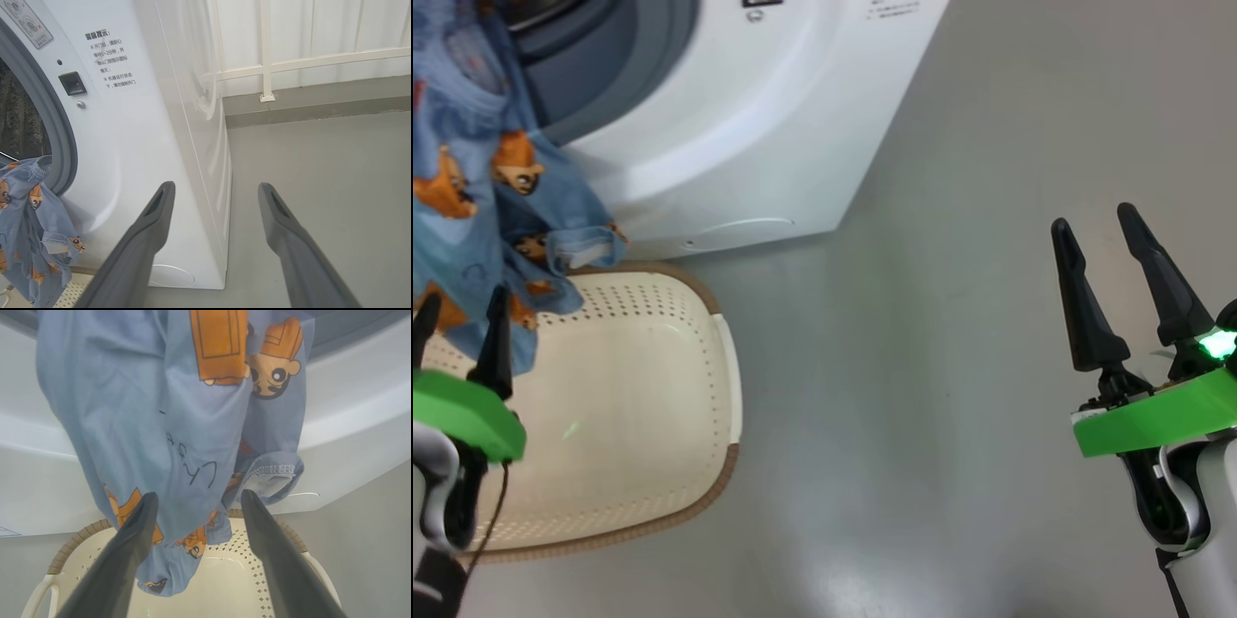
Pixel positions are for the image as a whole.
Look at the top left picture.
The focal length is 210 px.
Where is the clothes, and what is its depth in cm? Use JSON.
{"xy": [26, 222], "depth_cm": 31.7}
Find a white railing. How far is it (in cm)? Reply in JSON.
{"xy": [323, 61], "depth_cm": 85.6}
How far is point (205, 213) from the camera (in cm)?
30.8
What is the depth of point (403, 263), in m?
0.402
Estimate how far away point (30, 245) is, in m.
0.327
